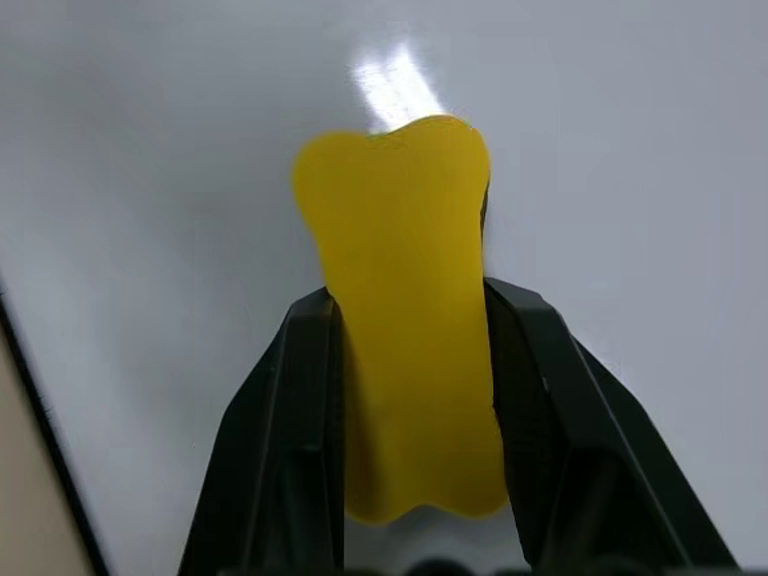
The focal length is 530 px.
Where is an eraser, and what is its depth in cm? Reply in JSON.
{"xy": [406, 324], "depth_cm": 8.6}
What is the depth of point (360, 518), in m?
0.086
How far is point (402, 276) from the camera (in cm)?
8.7
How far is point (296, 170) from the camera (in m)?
0.093
